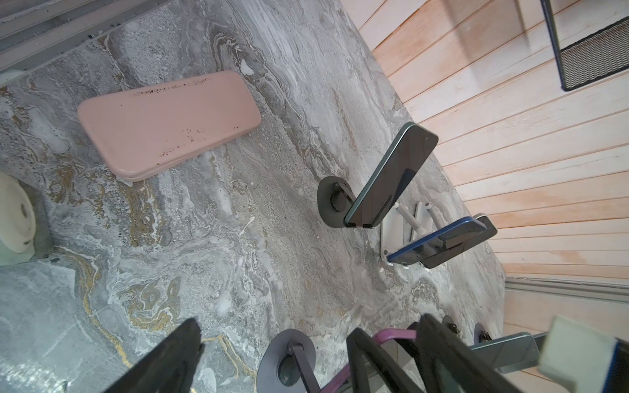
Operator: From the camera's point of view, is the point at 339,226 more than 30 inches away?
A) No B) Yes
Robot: A
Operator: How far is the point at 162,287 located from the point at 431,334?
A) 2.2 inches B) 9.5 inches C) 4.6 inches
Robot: B
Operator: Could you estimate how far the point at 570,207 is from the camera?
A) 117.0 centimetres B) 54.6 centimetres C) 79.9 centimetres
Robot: B
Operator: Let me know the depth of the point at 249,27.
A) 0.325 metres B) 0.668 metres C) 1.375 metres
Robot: A
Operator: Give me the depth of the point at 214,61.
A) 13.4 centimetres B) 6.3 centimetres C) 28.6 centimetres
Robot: C
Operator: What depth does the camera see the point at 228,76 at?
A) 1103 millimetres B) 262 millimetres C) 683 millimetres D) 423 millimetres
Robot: B
